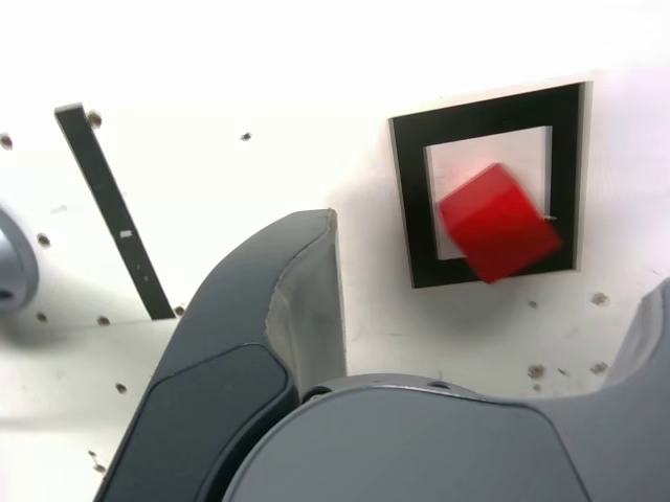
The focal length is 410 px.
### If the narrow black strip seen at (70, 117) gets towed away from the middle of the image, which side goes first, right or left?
Left.

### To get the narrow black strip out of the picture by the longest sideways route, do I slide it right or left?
Right.

